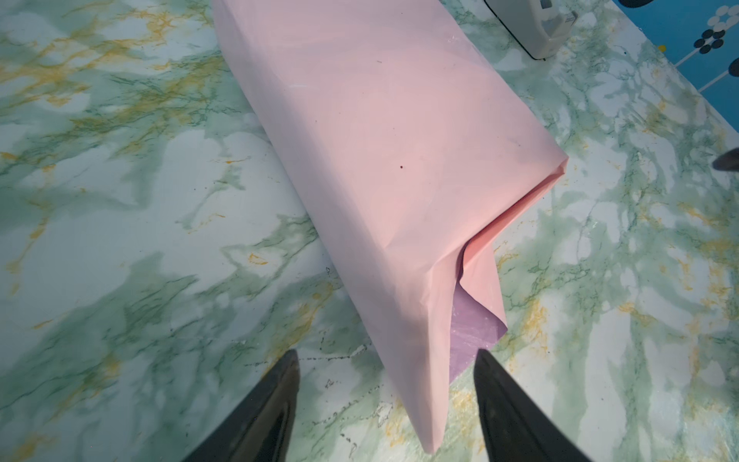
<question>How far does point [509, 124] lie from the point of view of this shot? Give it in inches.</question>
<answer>6.3 in</answer>
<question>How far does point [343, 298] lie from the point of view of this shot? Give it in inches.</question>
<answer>6.9 in</answer>
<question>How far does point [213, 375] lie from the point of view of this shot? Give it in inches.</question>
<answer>5.7 in</answer>
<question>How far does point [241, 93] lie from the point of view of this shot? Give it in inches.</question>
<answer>8.3 in</answer>
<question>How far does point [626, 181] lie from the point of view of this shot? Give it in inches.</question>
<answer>11.6 in</answer>
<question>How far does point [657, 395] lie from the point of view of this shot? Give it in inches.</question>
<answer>8.2 in</answer>
